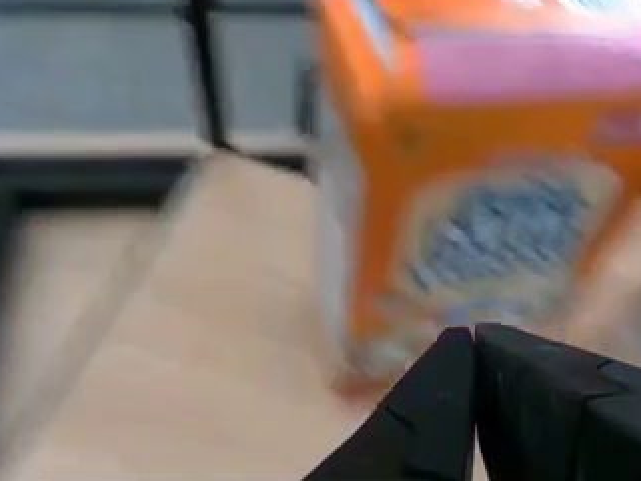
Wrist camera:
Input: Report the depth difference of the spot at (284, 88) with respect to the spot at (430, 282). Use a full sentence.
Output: The depth of the spot at (284, 88) exceeds that of the spot at (430, 282) by 139.2 cm.
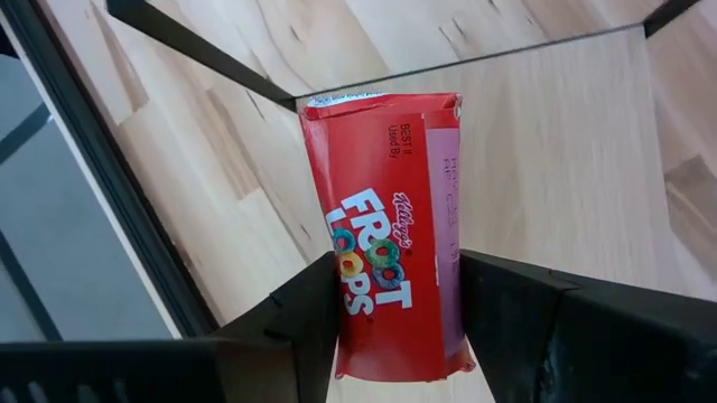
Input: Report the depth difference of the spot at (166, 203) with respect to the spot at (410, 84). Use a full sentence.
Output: The depth of the spot at (166, 203) exceeds that of the spot at (410, 84) by 9.9 cm.
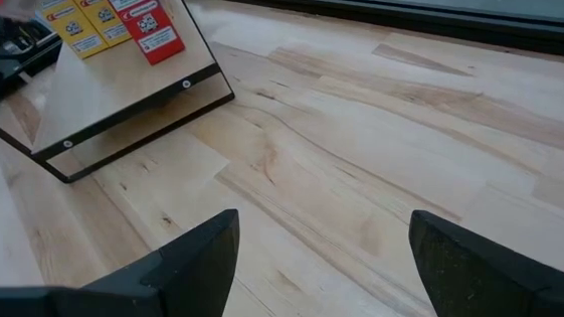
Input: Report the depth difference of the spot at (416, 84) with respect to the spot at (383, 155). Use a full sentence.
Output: The depth of the spot at (416, 84) exceeds that of the spot at (383, 155) by 4.1 cm.
